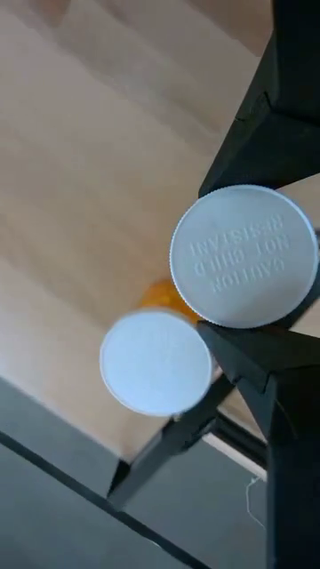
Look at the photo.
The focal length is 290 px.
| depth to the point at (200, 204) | 9.1 cm |
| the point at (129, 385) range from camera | 13.8 cm |
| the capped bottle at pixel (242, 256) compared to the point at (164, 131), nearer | the capped bottle at pixel (242, 256) |
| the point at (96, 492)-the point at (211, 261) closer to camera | the point at (211, 261) |
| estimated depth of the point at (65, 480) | 122.3 cm |
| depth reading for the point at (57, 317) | 18.4 cm |
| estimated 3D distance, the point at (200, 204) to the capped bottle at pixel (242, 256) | 2.1 cm |
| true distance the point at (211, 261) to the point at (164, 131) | 25.1 cm |
